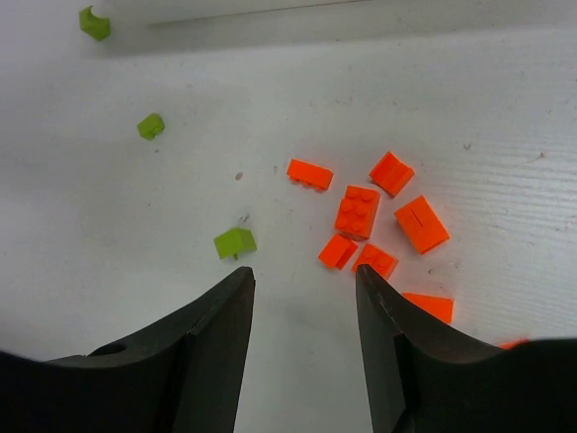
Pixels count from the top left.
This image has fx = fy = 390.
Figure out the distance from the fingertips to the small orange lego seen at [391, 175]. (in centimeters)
7.8 centimeters

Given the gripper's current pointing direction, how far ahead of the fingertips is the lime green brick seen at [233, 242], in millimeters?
49 millimeters

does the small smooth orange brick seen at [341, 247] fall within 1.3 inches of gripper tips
no

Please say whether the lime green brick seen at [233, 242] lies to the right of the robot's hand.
no

